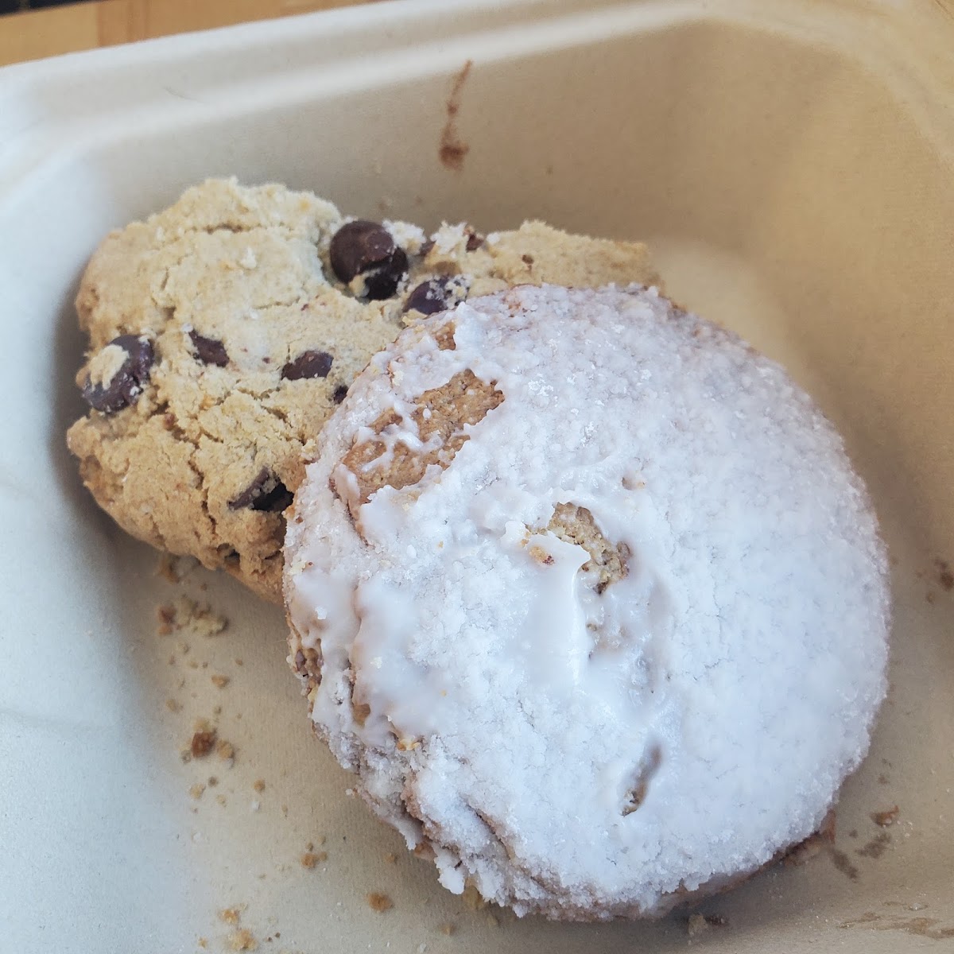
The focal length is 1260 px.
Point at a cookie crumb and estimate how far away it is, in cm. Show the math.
Pixel: (189, 618)
Opposite edges: (157, 614), (227, 622)
Apparent span = √((227 − 157)² + (622 − 614)²) = 70 px
Real span ≈ 1.1 cm
Distance = focal length × real span ÷ apparent span = 1260 × 1.1 ÷ 70 = 19.8 cm
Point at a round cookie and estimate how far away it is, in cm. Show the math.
Pixel: (585, 601)
Opposite edges: (451, 315), (723, 882)
Apparent span = √((723 − 451)² + (882 − 315)²) = 629 px
Real span ≈ 7.8 cm
Distance = focal length × real span ÷ apparent span = 1260 × 7.8 ÷ 629 = 15.6 cm
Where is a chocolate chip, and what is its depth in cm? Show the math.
Pixel: (122, 376)
Opposite edges: (98, 410), (148, 339)
Apparent span = √((148 − 98)² + (410 − 339)²) = 87 px
Real span ≈ 1.2 cm
Distance = focal length × real span ÷ apparent span = 1260 × 1.2 ÷ 87 = 17.4 cm
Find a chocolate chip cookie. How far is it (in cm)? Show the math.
Pixel: (263, 347)
Opposite edges: (77, 457), (626, 242)
Apparent span = √((626 − 77)² + (457 − 242)²) = 590 px
Real span ≈ 8.5 cm
Distance = focal length × real span ÷ apparent span = 1260 × 8.5 ÷ 590 = 18.2 cm
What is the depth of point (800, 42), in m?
0.196
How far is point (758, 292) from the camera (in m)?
0.222
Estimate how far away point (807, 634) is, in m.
0.163
